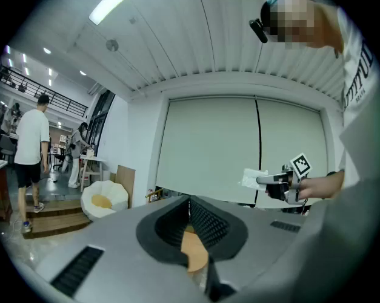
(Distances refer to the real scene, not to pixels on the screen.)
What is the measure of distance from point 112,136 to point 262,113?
352.8cm

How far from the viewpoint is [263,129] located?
1255 mm

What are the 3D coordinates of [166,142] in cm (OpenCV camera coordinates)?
(-44.6, -17.6, 173.5)

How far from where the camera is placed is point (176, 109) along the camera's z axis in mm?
1795

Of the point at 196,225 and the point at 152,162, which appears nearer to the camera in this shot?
the point at 196,225

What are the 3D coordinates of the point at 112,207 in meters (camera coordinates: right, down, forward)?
(-1.386, 1.012, 1.187)

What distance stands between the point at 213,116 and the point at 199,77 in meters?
0.811

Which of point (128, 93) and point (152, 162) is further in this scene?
point (128, 93)

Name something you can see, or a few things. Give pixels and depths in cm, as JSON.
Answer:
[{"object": "packet", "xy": [253, 177], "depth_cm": 28.7}]

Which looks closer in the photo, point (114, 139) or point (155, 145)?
point (155, 145)

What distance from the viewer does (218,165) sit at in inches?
55.08

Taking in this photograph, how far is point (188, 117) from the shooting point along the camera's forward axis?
1.681 m

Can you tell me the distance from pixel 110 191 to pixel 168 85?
2472 mm

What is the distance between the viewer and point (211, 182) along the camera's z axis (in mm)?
1389

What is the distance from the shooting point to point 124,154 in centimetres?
180.3

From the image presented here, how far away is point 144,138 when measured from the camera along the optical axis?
166.4 cm

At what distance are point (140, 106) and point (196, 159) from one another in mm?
1796

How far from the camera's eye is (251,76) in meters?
1.161
